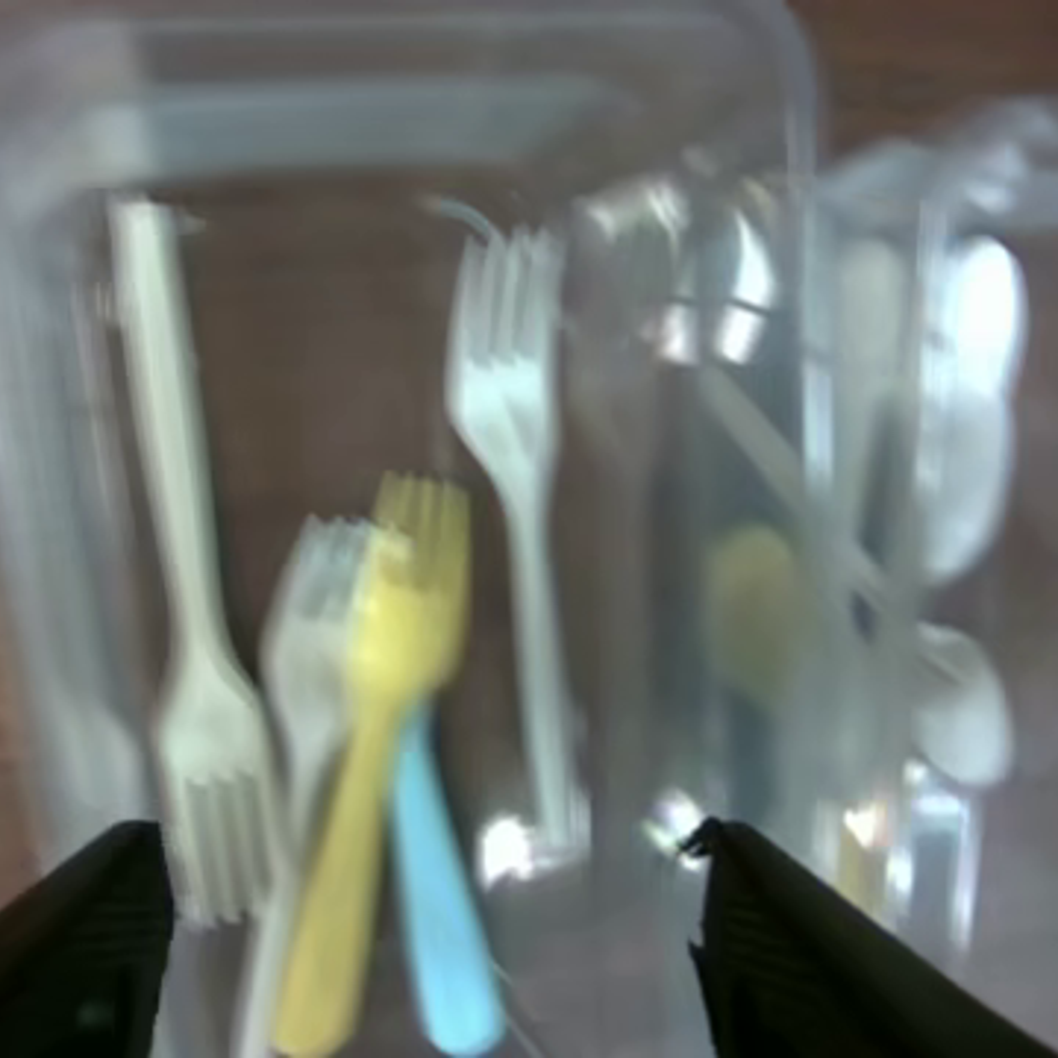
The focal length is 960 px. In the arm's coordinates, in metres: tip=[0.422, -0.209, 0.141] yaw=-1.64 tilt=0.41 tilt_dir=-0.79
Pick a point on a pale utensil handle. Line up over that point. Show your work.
Pale utensil handle: at (151, 289)
Going straight down, the gripper lands at: (273, 575)
Error right in the picture ≈ -0.028 m
Error up in the picture ≈ 0.068 m
Picture right, in the arm's axes = (cos(yaw), sin(yaw)) = (cos(-1.64), sin(-1.64)) = (-0.069, -0.998)
Picture up, in the arm's axes = (-sin(yaw), cos(yaw)) = (0.998, -0.069)
Move = error right * picture right + error up * picture up = -0.028 * (-0.069, -0.998) + 0.068 * (0.998, -0.069) = (0.070, 0.023) m
Target = tip + move = (0.422, -0.209) + (0.070, 0.023) = (0.492, -0.186) m
Length of the move = sqrt(0.070^2 + 0.023^2) = 0.074 m
Lined up already (within 0.02 m)? 0.074 >= 0.02, so no
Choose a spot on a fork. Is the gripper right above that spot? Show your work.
Fork: at (216, 745)
Going straight down, the gripper lands at: (273, 575)
Error right in the picture ≈ -0.016 m
Error up in the picture ≈ -0.044 m
Picture right, in the arm's axes = (cos(yaw), sin(yaw)) = (cos(-1.64), sin(-1.64)) = (-0.069, -0.998)
Picture up, in the arm's axes = (-sin(yaw), cos(yaw)) = (0.998, -0.069)
Move = error right * picture right + error up * picture up = -0.016 * (-0.069, -0.998) + (-0.044) * (0.998, -0.069) = (-0.043, 0.019) m
Target = tip + move = (0.422, -0.209) + (-0.043, 0.019) = (0.379, -0.190) m
Length of the move = sqrt((-0.043)^2 + 0.019^2) = 0.047 m
Lined up (within 0.02 m)? 0.047 >= 0.02, so no
